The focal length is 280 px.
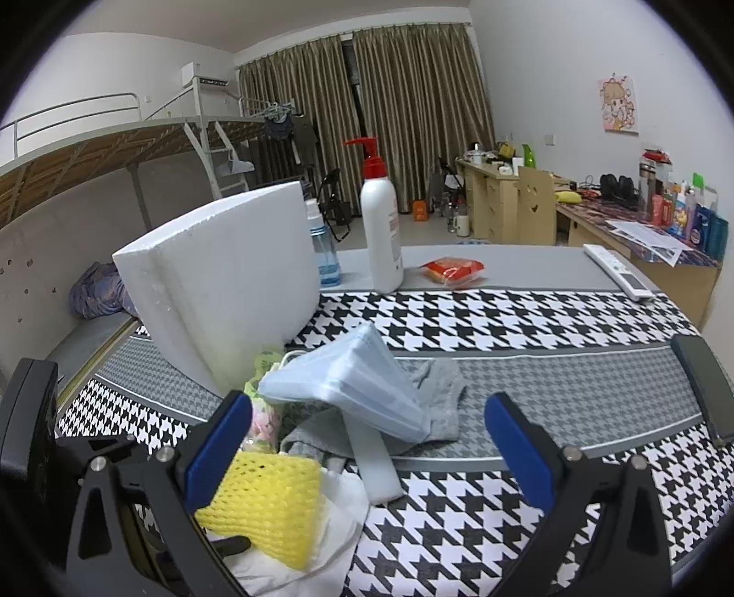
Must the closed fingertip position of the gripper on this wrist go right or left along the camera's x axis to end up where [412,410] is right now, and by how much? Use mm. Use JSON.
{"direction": "right", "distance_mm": 25}

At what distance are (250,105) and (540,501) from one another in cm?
432.3

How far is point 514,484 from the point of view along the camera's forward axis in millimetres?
141

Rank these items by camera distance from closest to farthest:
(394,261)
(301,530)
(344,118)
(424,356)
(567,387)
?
1. (301,530)
2. (567,387)
3. (424,356)
4. (394,261)
5. (344,118)

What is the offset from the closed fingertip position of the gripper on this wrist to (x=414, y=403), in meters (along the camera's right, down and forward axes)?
(0.027, 0.020, 0.037)

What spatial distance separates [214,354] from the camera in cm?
20.6

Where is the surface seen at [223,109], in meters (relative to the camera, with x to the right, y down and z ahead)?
(-1.968, -2.761, 2.698)

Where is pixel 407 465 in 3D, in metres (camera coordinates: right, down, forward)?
(0.027, 0.104, 0.171)

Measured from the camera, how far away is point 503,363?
0.767 ft

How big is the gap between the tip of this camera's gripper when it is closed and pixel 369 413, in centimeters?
1.8

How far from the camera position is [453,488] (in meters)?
0.150

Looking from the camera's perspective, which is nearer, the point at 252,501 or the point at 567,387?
the point at 252,501

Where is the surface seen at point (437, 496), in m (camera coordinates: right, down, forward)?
(0.044, 0.117, 0.147)

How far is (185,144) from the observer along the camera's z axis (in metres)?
1.947

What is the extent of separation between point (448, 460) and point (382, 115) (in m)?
3.852

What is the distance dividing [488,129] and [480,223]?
1615 mm

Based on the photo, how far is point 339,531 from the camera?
0.422 feet

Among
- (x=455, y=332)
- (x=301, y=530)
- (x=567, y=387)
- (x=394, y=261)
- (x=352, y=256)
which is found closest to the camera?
(x=301, y=530)

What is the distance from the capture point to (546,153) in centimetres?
162.5

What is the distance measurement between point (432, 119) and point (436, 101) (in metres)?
0.271

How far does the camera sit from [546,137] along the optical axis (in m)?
1.542

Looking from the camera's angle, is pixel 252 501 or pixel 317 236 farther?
pixel 317 236

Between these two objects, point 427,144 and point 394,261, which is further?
point 427,144

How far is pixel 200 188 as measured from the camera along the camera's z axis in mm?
2610

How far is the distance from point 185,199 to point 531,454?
334.8cm

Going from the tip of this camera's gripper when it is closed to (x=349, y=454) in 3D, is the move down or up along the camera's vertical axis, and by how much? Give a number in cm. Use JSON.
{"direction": "down", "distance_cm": 6.2}

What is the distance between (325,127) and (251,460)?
3.974 metres
